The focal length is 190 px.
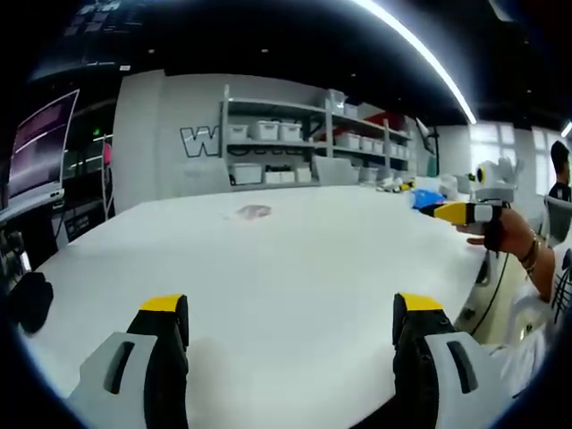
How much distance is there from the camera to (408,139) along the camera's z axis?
11.844 ft

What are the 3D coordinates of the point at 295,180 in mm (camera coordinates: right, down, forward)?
(76, -510, 2643)

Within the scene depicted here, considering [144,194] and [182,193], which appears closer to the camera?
[182,193]

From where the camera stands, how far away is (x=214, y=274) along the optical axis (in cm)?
22.0

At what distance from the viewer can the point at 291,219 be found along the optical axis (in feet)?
1.63

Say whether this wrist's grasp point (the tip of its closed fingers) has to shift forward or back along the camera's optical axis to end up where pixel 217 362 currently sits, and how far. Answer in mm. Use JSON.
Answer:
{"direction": "back", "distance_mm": 27}

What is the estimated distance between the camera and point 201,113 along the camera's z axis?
224.5cm

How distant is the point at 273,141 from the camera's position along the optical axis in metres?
2.05

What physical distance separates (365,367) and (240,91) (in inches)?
124.77

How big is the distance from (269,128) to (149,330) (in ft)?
7.29

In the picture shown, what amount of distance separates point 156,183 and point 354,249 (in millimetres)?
2743

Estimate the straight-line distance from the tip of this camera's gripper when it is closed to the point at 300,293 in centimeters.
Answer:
7.2

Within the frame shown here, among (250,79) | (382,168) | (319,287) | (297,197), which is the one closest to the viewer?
(319,287)

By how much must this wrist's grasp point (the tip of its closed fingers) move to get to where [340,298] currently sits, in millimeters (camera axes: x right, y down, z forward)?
(55, 34, 51)

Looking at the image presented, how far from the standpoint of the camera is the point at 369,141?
9.531 ft

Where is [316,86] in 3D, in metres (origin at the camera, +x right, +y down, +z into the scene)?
(0.487, -2.358, 2.822)

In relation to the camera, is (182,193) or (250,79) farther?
(250,79)

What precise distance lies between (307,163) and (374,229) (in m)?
2.68

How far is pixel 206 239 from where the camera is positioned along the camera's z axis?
1.149 feet

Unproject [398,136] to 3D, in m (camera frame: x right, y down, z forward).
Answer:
(2.346, -1.731, 3.349)

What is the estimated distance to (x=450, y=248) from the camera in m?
0.26

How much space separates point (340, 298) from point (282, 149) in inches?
108.37

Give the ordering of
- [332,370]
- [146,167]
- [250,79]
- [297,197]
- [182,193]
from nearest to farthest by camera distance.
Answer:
[332,370]
[297,197]
[182,193]
[146,167]
[250,79]

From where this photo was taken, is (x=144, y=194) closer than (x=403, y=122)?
Yes

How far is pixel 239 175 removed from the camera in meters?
2.32

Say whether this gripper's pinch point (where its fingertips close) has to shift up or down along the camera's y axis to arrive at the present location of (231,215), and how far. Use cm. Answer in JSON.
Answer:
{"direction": "up", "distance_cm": 5.1}

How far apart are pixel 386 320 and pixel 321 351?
0.07m
